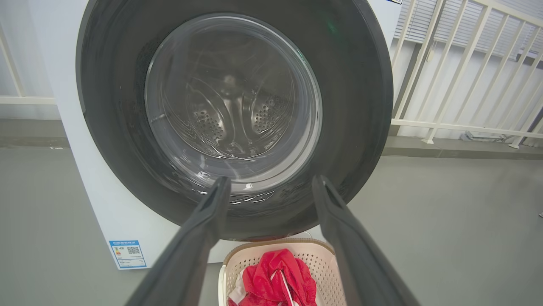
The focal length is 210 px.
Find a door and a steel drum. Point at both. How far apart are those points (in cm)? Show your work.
Door: at (352, 106), depth ≈ 32.0 cm
Steel drum: at (228, 110), depth ≈ 42.5 cm
Gap across the image ≈ 21.4 cm
Depth gap = 42.5 − 32.0 = 10.5 cm
Straight-line distance = √(gap across the image² + depth gap²) = √(21.4² + 10.5²) = 23.8 cm
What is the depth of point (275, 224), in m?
0.413
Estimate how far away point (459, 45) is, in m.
1.184
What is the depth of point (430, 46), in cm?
117.9
